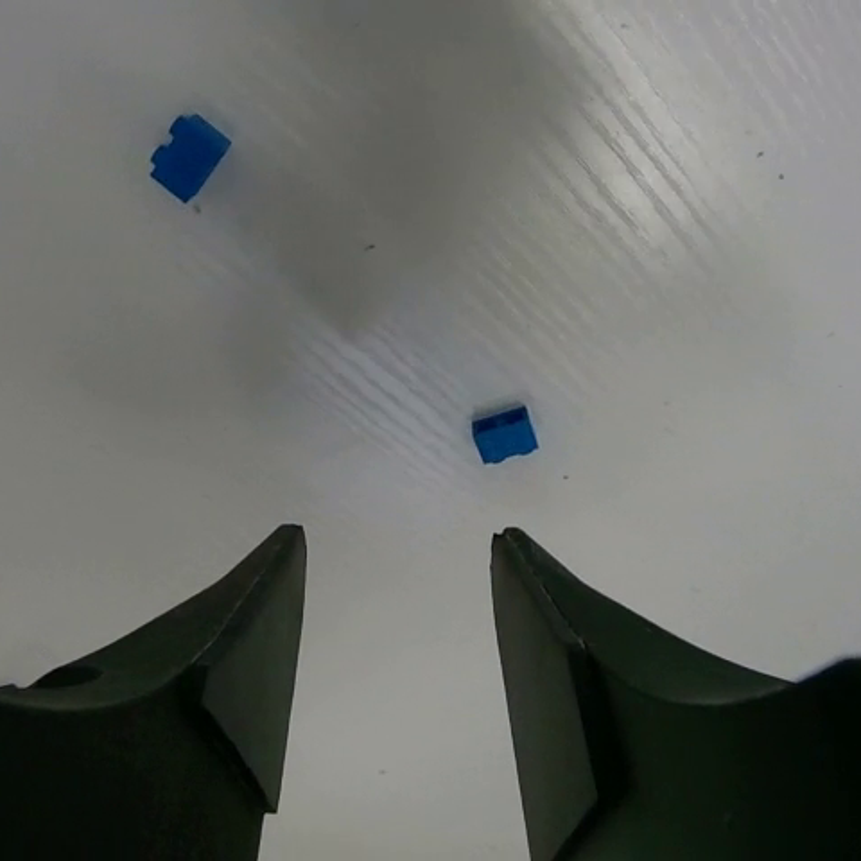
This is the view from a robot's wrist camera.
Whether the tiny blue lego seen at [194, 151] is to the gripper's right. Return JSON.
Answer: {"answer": false}
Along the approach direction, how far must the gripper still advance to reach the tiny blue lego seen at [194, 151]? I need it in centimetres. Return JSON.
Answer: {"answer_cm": 6.7}
